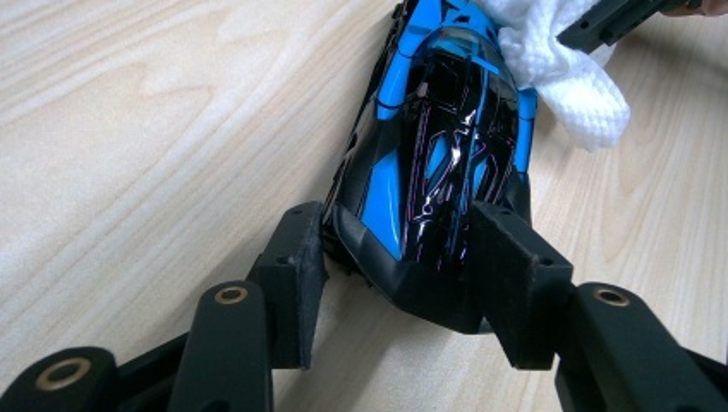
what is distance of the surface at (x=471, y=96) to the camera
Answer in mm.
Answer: The depth is 104 mm.
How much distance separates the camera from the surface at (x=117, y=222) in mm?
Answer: Depth: 108 mm.
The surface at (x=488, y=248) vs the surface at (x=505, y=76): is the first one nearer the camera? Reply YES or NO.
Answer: YES
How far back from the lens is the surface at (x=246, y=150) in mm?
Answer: Somewhere near 129 mm.
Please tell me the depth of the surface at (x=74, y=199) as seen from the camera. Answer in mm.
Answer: Estimated at 107 mm.
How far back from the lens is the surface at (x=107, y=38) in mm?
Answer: Its depth is about 128 mm.
